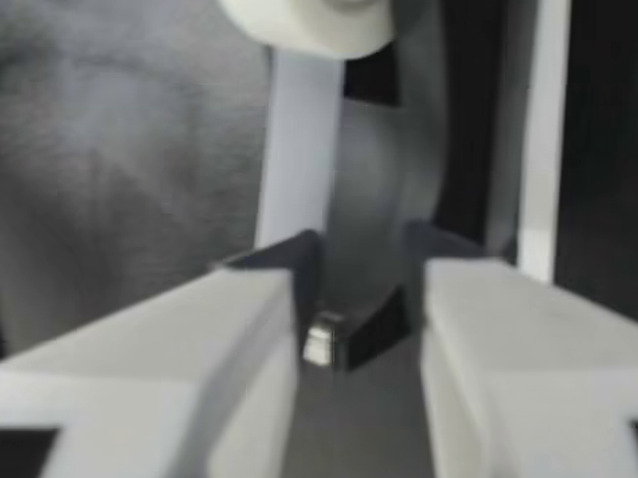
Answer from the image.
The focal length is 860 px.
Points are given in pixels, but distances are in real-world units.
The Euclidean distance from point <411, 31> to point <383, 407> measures 15.0 cm.
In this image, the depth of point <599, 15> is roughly 18.2 cm.
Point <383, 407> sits 28.2 cm from the camera.
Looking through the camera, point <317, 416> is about 30.9 cm away.
